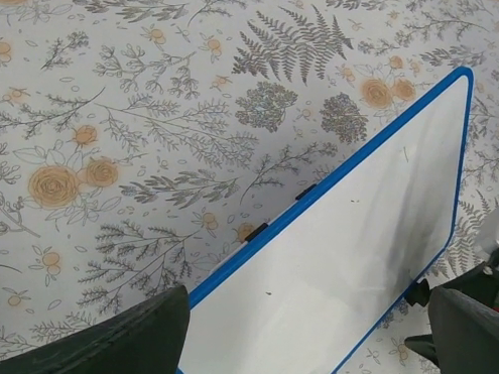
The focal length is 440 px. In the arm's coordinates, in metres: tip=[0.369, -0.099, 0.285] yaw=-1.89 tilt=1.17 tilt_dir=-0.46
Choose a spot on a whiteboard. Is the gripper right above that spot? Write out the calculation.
Whiteboard: pixel (291, 301)
Going straight down, the gripper lands at: (245, 327)
Error right in the image ≈ 0.033 m
Error up in the image ≈ 0.018 m
Image right, in the arm's axes = (cos(yaw), sin(yaw)) = (cos(-1.89), sin(-1.89)) = (-0.314, -0.949)
Image up, in the arm's axes = (-sin(yaw), cos(yaw)) = (0.949, -0.314)
Move = error right × image right + error up × image up = 0.033 × (-0.314, -0.949) + 0.018 × (0.949, -0.314) = (0.007, -0.037) m
New position = tip + move = (0.369, -0.099) + (0.007, -0.037) = (0.376, -0.136) m
Distance to move = √(0.007² + (-0.037)²) = 0.038 m
Lined up (within 0.02 m)? 0.038 ≥ 0.02, so no
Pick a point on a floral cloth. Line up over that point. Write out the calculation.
Floral cloth: pixel (114, 125)
Going straight down, the gripper lands at: (245, 327)
Error right in the image ≈ -0.108 m
Error up in the image ≈ 0.197 m
Image right, in the arm's axes = (cos(yaw), sin(yaw)) = (cos(-1.89), sin(-1.89)) = (-0.314, -0.949)
Image up, in the arm's axes = (-sin(yaw), cos(yaw)) = (0.949, -0.314)
Move = error right × image right + error up × image up = -0.108 × (-0.314, -0.949) + 0.197 × (0.949, -0.314) = (0.221, 0.041) m
New position = tip + move = (0.369, -0.099) + (0.221, 0.041) = (0.590, -0.058) m
Distance to move = √(0.221² + 0.041²) = 0.225 m
Already lined up (within 0.02 m)? 0.225 ≥ 0.02, so no
